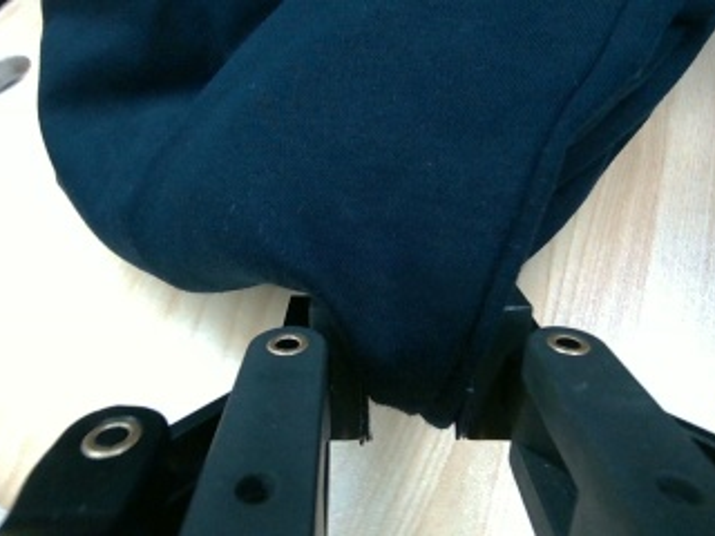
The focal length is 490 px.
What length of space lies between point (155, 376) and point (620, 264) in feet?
0.618

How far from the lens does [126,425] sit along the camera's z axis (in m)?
0.062

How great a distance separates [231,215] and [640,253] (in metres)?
0.163

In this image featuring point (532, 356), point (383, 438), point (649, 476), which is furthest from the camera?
point (383, 438)

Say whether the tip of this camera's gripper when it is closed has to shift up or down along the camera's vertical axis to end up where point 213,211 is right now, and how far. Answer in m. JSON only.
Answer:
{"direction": "up", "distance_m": 0.017}

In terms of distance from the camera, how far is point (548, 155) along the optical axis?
0.249 feet

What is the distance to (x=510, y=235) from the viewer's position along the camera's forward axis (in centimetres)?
7.7

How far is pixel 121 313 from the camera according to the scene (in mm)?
216

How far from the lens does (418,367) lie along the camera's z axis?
0.081 metres

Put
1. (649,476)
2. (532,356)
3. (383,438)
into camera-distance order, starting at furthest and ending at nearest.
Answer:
(383,438) → (532,356) → (649,476)

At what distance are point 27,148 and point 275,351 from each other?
1.009 ft

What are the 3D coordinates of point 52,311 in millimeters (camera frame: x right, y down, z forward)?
(-142, 20, 224)

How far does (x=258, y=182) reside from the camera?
3.44 inches

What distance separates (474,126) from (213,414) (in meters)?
0.061

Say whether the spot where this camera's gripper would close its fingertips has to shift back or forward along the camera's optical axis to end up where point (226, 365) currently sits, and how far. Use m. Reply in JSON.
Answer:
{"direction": "forward", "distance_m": 0.080}

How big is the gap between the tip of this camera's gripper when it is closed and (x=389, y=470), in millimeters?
78

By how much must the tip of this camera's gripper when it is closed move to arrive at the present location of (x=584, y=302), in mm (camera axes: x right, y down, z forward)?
(73, 6, 66)

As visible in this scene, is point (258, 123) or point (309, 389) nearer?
point (309, 389)

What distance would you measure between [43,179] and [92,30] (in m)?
0.170

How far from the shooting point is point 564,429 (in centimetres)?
6.1

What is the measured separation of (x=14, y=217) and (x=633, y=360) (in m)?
0.308

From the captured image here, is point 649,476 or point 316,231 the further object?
point 316,231

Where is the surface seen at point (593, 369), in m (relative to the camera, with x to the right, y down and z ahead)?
(0.034, 0.015, 0.069)

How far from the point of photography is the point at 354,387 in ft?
0.282

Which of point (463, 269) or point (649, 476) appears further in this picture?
point (463, 269)

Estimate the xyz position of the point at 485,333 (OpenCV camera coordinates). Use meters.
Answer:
(0.021, 0.011, 0.078)

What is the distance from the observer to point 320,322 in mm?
85
